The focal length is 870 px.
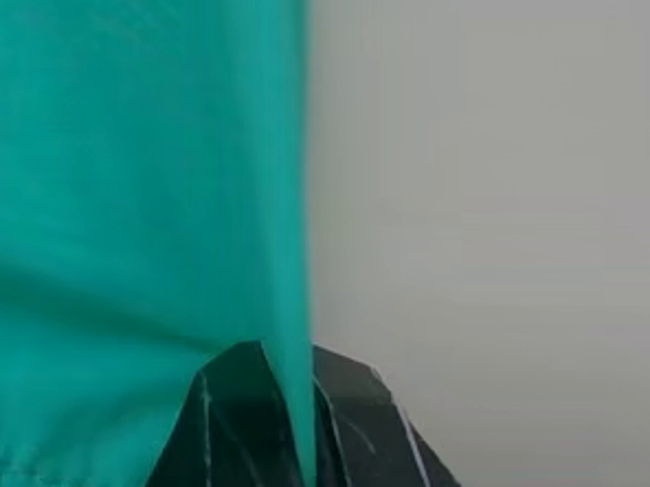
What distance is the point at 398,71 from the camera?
96 mm

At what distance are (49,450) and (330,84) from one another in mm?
50

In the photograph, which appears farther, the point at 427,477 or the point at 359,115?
the point at 359,115

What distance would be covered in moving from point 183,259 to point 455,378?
3.2 cm

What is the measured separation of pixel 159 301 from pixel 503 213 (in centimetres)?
3.8

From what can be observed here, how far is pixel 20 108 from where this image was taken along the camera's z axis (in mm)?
95

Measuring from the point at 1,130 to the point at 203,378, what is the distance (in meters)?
0.039

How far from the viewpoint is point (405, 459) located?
0.228 ft

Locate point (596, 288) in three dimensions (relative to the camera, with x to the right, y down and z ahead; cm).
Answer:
(2.8, 0.5, 9.7)

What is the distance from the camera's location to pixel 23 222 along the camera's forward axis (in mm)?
92

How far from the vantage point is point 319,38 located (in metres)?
0.094

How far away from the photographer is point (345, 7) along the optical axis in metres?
0.095

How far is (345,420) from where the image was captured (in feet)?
0.238

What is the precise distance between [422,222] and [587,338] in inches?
0.83

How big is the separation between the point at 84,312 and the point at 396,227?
0.035 meters

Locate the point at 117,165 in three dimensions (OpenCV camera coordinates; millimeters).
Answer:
(-23, -9, 96)

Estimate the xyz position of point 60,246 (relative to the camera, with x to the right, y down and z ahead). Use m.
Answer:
(-0.029, 0.000, 0.093)

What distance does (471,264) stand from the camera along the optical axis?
95 millimetres

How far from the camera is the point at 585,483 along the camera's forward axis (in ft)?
0.306
